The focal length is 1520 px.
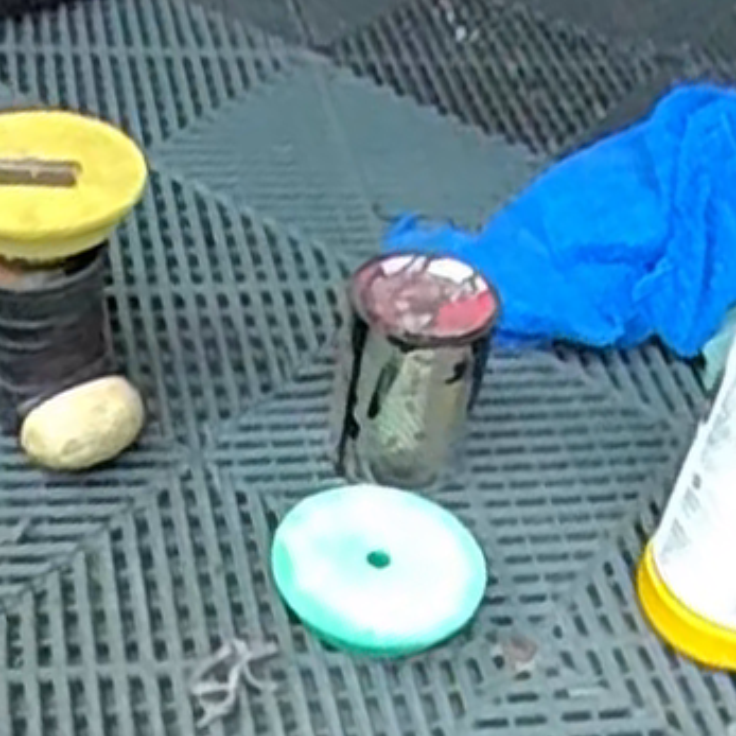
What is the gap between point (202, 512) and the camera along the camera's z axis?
759mm

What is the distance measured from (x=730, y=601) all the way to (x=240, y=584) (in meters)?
0.229

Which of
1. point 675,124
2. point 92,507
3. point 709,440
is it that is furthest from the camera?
point 675,124

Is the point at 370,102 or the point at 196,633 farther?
the point at 370,102

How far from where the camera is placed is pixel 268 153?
39.98 inches

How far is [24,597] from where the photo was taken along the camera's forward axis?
69.5 centimetres

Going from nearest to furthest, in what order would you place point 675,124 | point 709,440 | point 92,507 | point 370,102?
point 709,440
point 92,507
point 675,124
point 370,102

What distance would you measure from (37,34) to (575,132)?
0.386m

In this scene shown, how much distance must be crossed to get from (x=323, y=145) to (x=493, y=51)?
0.675 feet

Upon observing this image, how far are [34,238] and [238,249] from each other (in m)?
0.252

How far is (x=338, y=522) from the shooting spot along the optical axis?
71.6 cm

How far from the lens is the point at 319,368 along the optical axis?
0.844m

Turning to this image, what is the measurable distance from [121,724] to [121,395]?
17.0cm

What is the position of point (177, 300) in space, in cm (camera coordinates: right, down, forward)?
(-11.1, -4.0, 88.4)

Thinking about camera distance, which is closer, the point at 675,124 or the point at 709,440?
the point at 709,440

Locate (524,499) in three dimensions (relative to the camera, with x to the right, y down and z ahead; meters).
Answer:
(0.081, 0.069, 0.795)

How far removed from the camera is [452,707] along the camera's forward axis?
2.237 ft

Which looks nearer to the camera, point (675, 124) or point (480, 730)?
point (480, 730)

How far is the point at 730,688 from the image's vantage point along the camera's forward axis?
720mm

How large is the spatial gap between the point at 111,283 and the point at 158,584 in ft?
0.743

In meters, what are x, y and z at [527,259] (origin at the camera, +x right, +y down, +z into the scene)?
(0.092, -0.063, 0.899)

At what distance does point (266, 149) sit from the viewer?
3.347 feet

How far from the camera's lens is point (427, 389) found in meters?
0.742
